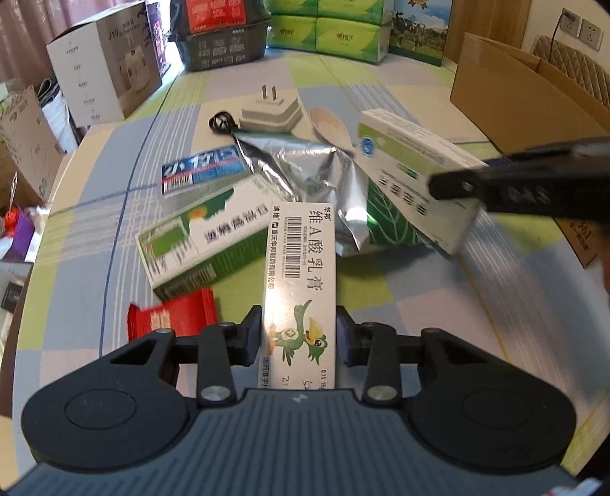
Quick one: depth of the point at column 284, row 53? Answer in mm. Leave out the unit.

507

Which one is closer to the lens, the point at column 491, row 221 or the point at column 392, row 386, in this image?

point at column 392, row 386

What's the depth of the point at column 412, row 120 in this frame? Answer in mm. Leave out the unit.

338

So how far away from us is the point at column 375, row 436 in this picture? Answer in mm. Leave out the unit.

46

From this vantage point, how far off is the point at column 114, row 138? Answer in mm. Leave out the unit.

335

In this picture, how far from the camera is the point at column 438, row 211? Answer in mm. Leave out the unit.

177

